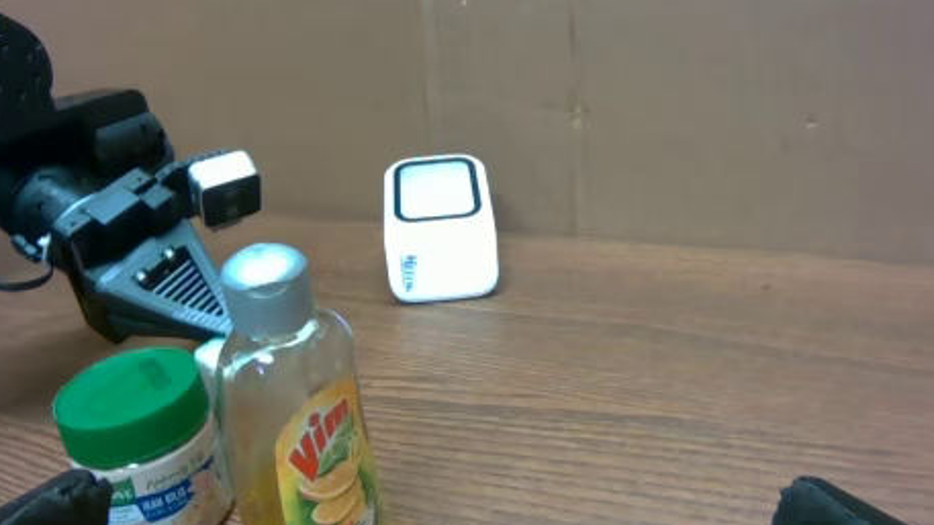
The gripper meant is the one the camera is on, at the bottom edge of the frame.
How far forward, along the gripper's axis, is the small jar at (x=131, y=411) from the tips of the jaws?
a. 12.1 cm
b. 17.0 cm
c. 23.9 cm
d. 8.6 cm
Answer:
b
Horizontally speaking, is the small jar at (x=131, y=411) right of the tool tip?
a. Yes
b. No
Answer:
b
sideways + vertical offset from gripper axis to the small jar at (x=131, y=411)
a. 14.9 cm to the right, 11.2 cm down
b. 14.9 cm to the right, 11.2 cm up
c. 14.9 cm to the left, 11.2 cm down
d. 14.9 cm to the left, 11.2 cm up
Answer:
c
